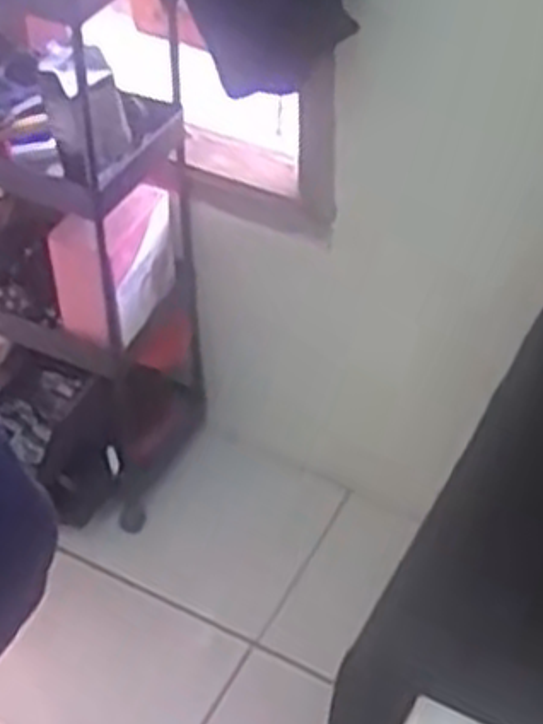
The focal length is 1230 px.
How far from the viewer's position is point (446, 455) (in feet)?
5.533

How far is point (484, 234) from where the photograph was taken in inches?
58.06

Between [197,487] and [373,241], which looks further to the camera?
[197,487]

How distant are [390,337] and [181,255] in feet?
0.984

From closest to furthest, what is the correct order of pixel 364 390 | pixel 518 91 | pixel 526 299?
pixel 518 91 < pixel 526 299 < pixel 364 390

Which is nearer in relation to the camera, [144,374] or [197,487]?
[144,374]

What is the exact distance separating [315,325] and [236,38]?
2.107 feet

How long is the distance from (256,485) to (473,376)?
0.358 m

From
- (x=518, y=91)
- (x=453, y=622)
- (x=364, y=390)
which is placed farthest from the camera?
(x=364, y=390)

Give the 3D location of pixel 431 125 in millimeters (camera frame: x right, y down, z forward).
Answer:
(189, -281, 1440)

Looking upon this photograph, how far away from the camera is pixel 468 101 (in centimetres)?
138.0

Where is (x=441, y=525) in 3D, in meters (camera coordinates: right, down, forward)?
(0.118, 0.111, 0.871)

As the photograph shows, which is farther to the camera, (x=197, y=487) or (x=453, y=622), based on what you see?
(x=197, y=487)

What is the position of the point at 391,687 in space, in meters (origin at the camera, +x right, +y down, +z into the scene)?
(0.076, 0.204, 0.810)

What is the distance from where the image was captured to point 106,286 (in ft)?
4.699

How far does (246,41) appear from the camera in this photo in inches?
43.69

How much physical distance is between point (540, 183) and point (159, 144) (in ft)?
1.445

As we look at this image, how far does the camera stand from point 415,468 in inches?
67.65

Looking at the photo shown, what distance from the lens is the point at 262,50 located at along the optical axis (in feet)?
3.648

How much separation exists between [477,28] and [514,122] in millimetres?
113

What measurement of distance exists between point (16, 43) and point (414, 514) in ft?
2.743

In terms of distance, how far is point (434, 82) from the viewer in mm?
1393

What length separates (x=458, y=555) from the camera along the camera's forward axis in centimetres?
85.9
